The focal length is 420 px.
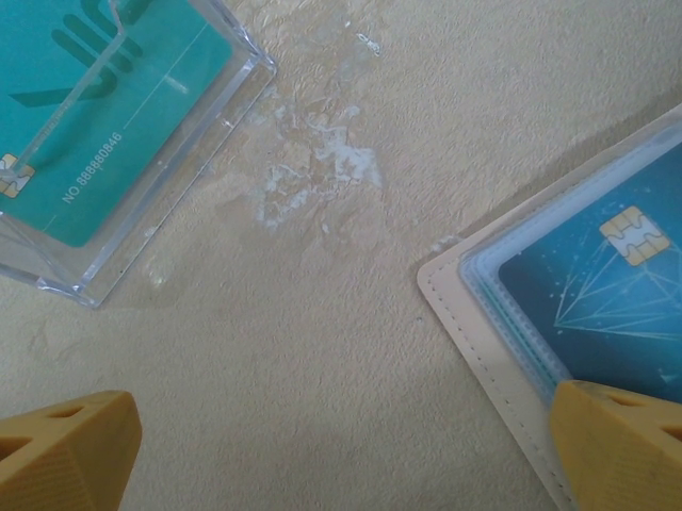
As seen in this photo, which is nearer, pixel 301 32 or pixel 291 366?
pixel 291 366

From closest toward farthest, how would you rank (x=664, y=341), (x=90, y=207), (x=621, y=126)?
(x=664, y=341) → (x=621, y=126) → (x=90, y=207)

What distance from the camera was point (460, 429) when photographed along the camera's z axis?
104 mm

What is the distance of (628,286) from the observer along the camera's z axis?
0.094 metres

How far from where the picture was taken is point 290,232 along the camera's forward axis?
0.129 m

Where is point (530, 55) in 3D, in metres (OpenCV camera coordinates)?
(0.058, -0.059, 0.124)

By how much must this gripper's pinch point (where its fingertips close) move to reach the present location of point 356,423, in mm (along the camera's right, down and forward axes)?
(4, 11, 17)

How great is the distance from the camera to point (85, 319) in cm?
14.0

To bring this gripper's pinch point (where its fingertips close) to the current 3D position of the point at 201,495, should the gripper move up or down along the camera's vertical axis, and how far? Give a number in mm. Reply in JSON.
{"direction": "down", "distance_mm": 34}

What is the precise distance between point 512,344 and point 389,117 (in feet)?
0.249

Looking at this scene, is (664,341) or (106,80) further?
(106,80)

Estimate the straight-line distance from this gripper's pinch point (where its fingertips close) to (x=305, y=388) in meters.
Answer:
0.025

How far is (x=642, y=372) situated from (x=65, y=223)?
0.164 m

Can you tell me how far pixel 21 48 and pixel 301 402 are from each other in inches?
4.96

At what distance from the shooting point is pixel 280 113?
0.141 meters

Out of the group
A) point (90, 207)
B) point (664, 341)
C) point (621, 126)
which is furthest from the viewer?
point (90, 207)

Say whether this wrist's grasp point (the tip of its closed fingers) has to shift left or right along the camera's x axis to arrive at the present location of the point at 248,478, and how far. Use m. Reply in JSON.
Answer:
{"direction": "left", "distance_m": 0.025}

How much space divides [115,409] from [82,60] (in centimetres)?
10.1

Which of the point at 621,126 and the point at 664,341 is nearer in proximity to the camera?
the point at 664,341

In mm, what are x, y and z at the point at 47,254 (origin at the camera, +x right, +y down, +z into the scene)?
(-93, 1, 132)

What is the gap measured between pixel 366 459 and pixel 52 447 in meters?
0.071

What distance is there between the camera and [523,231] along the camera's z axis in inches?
4.17

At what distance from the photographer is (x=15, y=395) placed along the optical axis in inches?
5.52

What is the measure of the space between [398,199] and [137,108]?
8.8 centimetres

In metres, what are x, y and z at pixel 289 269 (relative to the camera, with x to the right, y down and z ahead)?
(-0.014, 0.005, 0.126)

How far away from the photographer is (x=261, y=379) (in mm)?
120

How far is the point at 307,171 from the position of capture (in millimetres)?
133
